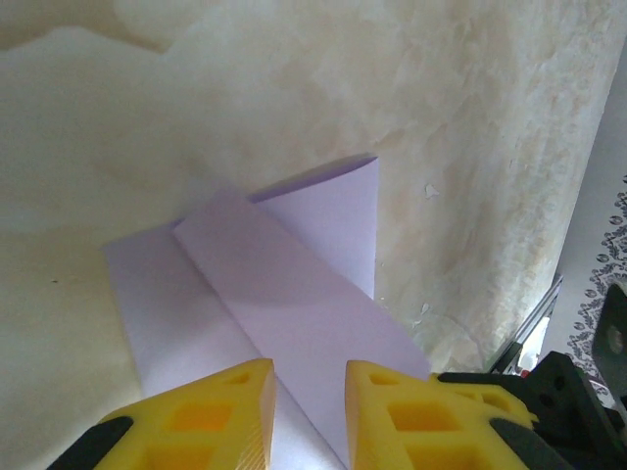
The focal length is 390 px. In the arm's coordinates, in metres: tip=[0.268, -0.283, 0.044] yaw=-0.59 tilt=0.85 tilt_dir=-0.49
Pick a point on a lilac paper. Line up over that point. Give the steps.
Lilac paper: pixel (306, 317)
Where the gripper would land: (237, 333)
Offset right in the picture ≈ 0.016 m
Offset up in the picture ≈ 0.003 m
Picture right, in the arm's axes = (cos(yaw), sin(yaw)) = (cos(-0.59), sin(-0.59)) = (0.831, -0.556)
Picture up, in the arm's axes = (-sin(yaw), cos(yaw)) = (0.556, 0.831)
Move = offset right × picture right + offset up × picture up = 0.016 × (0.831, -0.556) + 0.003 × (0.556, 0.831) = (0.015, -0.006) m
Target = tip + move = (0.268, -0.283) + (0.015, -0.006) = (0.283, -0.289) m
Distance to move = √(0.015² + (-0.006)²) = 0.016 m
Already lined up (within 0.02 m)? 0.016 < 0.02, so yes
